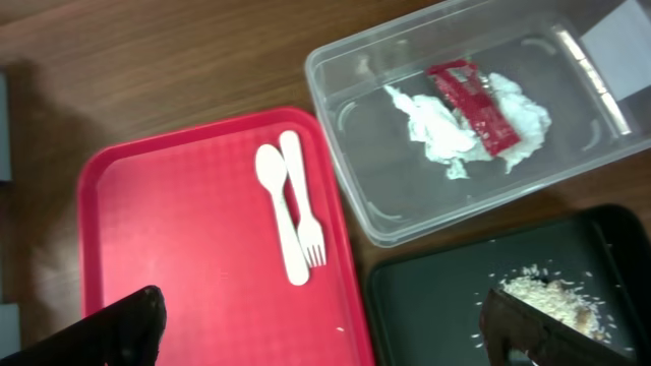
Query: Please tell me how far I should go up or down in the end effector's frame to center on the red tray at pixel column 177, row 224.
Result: Down 5.2 inches
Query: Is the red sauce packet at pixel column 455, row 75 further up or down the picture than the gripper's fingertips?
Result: Up
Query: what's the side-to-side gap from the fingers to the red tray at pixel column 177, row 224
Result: Left 6.7 inches
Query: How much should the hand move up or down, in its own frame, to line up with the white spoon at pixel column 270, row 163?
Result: Down 2.7 inches
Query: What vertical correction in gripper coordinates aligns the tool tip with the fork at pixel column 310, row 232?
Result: Down 5.1 inches
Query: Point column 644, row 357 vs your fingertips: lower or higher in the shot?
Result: Lower
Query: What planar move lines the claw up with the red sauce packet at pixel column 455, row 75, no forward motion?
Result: Right 5.8 inches, then up 1.0 inches
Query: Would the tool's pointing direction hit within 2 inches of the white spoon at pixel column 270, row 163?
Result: No
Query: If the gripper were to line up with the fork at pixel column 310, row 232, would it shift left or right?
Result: Left
